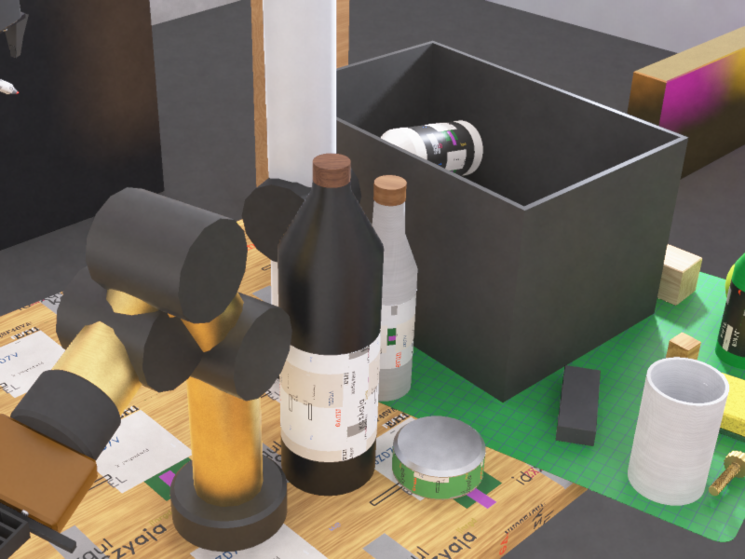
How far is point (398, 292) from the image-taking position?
1044 mm

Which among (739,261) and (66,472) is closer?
(66,472)

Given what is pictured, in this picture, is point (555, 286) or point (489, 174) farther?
point (489, 174)

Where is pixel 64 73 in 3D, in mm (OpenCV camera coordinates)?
(-876, -587, 3123)

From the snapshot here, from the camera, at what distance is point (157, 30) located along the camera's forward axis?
4900 millimetres

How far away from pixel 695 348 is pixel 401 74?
49.1 centimetres

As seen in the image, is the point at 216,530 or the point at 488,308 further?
the point at 488,308

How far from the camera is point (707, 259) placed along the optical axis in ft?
10.771

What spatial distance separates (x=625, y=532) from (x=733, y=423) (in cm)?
129.8

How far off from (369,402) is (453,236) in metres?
0.213

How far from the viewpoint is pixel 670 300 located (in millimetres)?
1280

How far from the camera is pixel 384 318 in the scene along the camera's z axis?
1057 millimetres

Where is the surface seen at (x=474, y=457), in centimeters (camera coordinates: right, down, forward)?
(9.2, 16.0, 98.6)

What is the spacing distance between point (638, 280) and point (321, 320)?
45.9cm

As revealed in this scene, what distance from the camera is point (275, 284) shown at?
1111mm

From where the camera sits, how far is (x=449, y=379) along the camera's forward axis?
1144 mm

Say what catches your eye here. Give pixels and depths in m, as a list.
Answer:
- bolt (730, 471): 1.008 m
- can (438, 457): 0.985 m

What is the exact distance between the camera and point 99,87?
10.575ft
